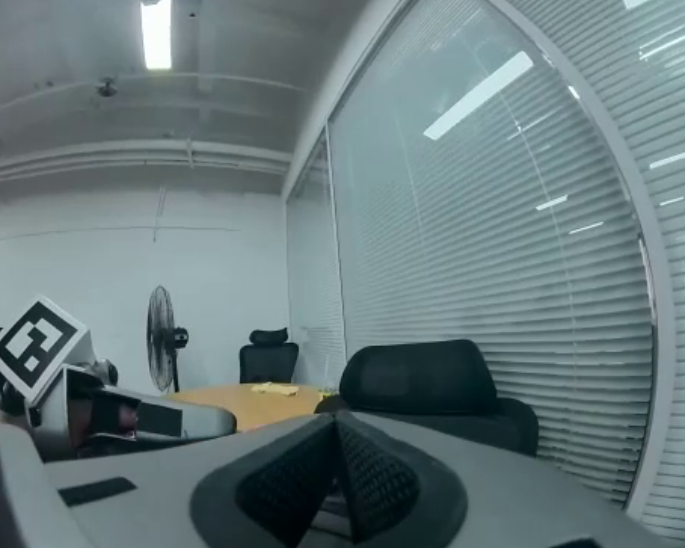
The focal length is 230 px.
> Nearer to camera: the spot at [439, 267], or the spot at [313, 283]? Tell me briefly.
The spot at [439, 267], I think.
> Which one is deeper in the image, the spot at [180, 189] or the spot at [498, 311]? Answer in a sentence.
It's the spot at [180, 189].
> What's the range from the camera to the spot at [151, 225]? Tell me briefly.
1.928 metres from the camera.
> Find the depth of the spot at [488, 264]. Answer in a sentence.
It's 0.501 metres away.
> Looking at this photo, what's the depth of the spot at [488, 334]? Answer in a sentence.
The depth is 0.485 metres.
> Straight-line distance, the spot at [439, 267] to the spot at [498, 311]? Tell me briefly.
Close to 0.215 metres.
